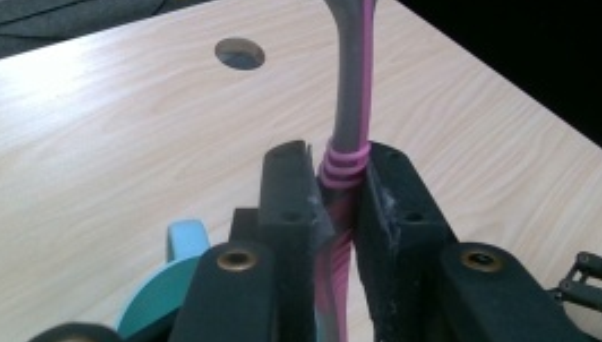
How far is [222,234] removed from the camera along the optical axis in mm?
341

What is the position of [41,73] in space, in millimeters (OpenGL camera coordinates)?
(-212, 80, -392)

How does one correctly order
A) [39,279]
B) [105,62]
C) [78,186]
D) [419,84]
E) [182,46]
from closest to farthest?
1. [39,279]
2. [78,186]
3. [105,62]
4. [182,46]
5. [419,84]

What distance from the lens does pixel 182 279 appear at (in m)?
0.22

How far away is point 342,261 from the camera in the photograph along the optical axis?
0.337ft

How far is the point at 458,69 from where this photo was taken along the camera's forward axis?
0.55 m

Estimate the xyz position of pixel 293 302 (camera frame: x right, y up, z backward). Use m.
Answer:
(-0.001, -0.021, -0.080)

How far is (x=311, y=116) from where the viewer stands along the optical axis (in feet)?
1.44

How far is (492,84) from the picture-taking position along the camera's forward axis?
0.54 meters

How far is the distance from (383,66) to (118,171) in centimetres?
29.2

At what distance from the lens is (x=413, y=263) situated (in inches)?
3.09

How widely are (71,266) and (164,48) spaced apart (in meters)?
0.23

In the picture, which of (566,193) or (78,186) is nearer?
(78,186)

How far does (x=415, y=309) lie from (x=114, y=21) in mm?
1639

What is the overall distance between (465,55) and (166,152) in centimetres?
37.1

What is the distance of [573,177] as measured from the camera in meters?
0.48

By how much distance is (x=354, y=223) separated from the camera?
10.1 cm

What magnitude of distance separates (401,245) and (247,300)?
0.087 feet

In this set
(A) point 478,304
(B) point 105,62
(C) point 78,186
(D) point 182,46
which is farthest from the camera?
(D) point 182,46

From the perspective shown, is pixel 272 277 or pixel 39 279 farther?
pixel 39 279

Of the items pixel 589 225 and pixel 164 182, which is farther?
pixel 589 225

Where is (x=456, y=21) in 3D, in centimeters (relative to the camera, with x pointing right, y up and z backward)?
(23.9, 23.1, -75.8)

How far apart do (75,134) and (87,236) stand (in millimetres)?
90
